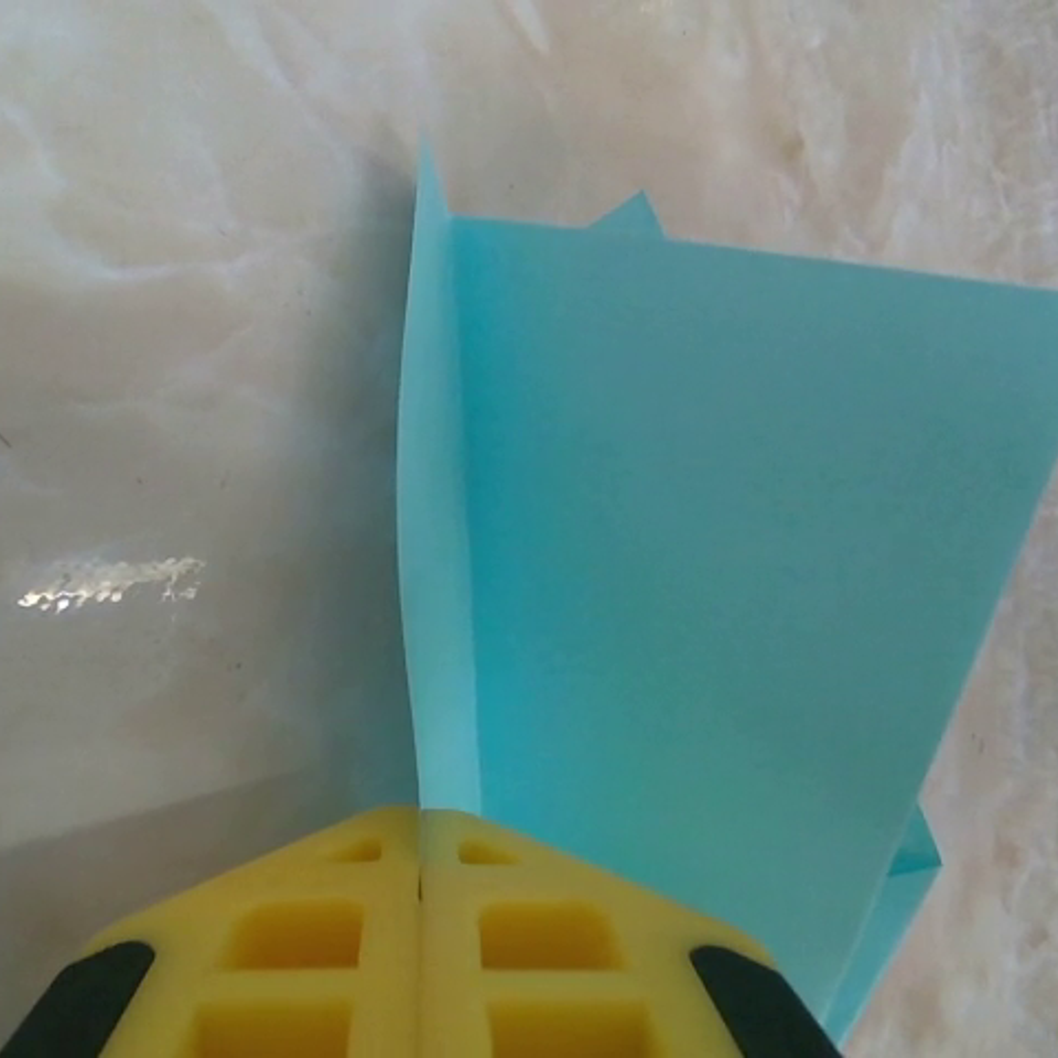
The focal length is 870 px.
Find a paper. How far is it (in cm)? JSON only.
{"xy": [741, 501], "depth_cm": 9.3}
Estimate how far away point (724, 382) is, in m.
0.093
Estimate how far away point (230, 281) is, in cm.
9.9
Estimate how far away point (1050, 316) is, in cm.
7.7
